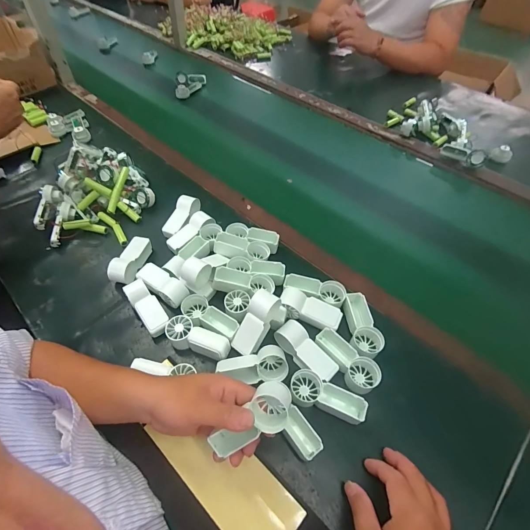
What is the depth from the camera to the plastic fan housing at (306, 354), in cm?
42.9
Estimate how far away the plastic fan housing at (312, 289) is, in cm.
49.3
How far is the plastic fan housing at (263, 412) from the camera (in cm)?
33.3
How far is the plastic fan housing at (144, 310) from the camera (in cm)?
47.8
